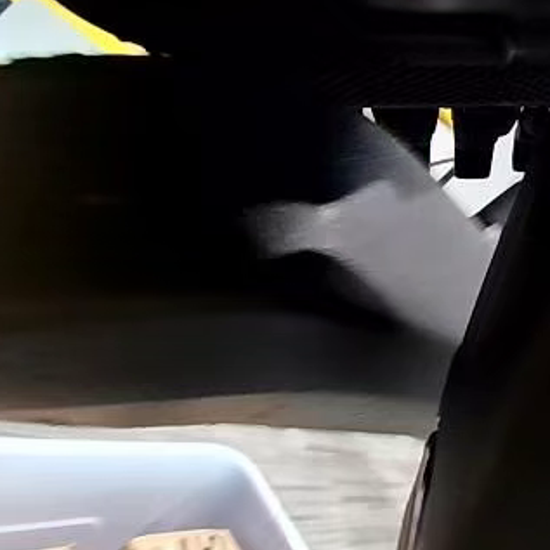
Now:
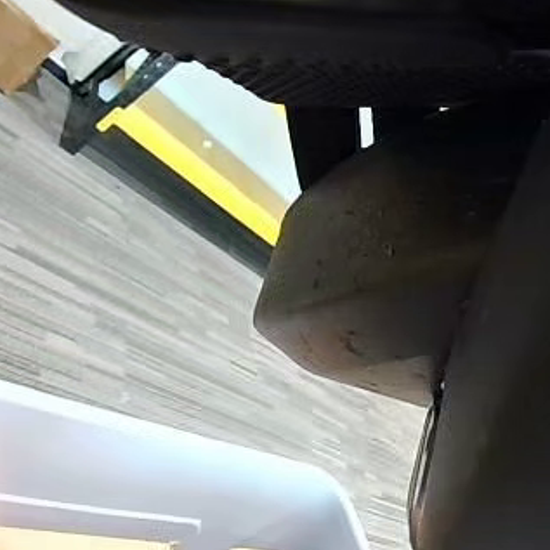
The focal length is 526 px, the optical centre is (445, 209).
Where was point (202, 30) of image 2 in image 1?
on the gripper
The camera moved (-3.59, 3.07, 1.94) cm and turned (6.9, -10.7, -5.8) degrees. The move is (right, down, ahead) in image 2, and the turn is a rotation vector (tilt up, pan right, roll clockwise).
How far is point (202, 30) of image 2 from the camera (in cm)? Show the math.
Match in image 1: it moves with the camera, so can't triangulate
Estimated depth ~ 6.3 cm
